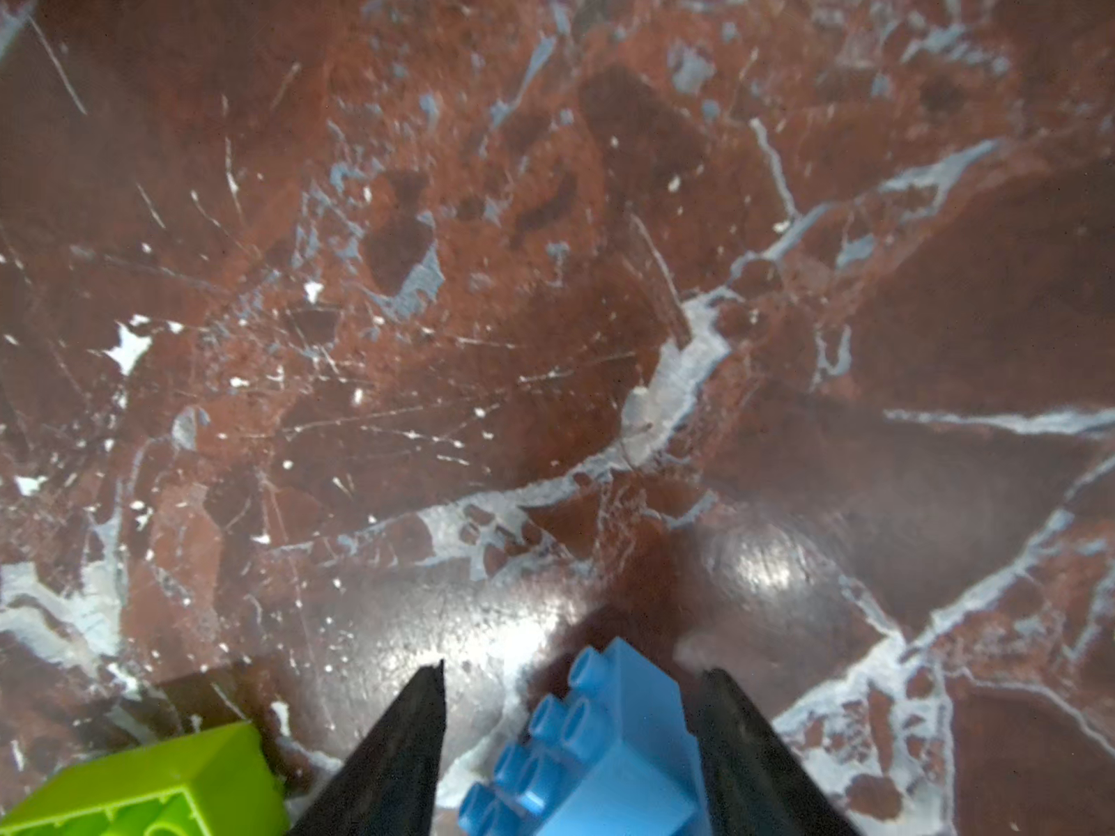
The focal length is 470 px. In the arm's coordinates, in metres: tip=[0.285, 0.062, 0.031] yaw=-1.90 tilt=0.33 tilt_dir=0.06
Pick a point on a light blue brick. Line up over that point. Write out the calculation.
Light blue brick: at (608, 753)
Going straight down, the gripper lands at: (571, 621)
Error right in the picture ≈ 0.010 m
Error up in the picture ≈ -0.008 m
Picture right, in the arm's axes = (cos(yaw), sin(yaw)) = (cos(-1.90), sin(-1.90)) = (-0.323, -0.946)
Picture up, in the arm's axes = (-sin(yaw), cos(yaw)) = (0.946, -0.323)
Move = error right × picture right + error up × picture up = 0.010 × (-0.323, -0.946) + (-0.008) × (0.946, -0.323) = (-0.011, -0.007) m
New position = tip + move = (0.285, 0.062) + (-0.011, -0.007) = (0.274, 0.055) m
Length of the move = √((-0.011)² + (-0.007)²) = 0.013 m
Lined up to begin with (within 0.02 m)? 0.013 < 0.02, so yes
